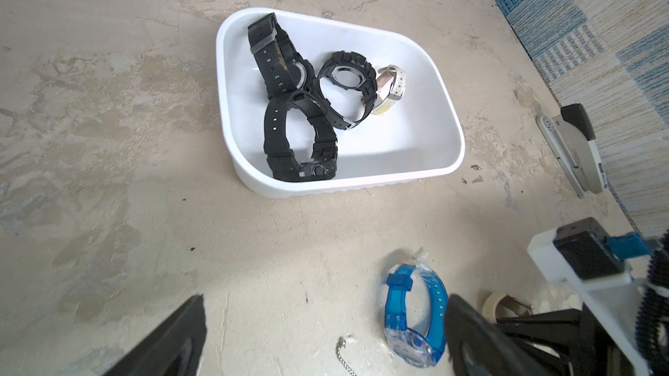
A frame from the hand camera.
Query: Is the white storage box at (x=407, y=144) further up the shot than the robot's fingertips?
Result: Yes
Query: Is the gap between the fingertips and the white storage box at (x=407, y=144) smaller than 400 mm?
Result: Yes
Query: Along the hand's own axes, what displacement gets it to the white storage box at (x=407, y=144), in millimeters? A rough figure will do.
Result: Right: 104 mm, down: 39 mm, forward: 235 mm
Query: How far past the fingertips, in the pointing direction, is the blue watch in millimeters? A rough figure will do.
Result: Roughly 53 mm
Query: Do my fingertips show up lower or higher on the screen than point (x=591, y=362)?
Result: Higher
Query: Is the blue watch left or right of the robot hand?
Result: Right
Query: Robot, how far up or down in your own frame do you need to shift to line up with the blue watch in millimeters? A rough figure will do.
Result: Down: 127 mm
